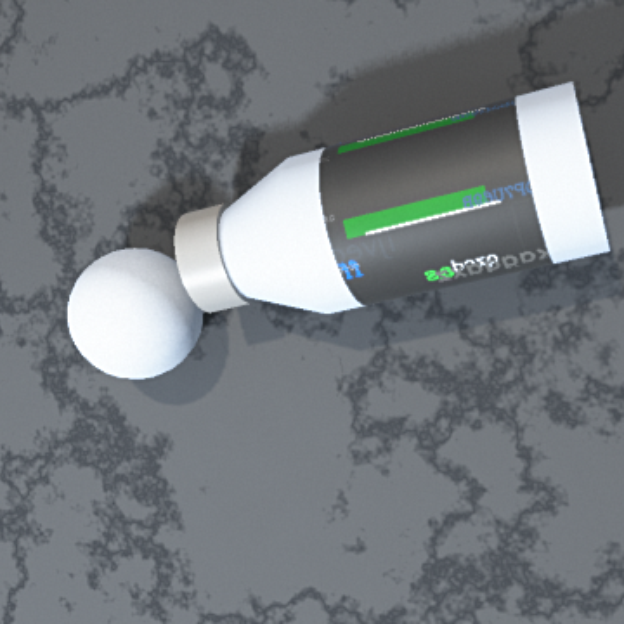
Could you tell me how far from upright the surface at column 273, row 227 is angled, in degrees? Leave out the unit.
65
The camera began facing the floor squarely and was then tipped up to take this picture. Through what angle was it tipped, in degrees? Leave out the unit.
19
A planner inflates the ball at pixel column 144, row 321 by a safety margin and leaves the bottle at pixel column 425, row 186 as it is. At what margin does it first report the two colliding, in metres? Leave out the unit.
0.006
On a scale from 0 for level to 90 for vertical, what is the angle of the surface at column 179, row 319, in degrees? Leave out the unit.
67
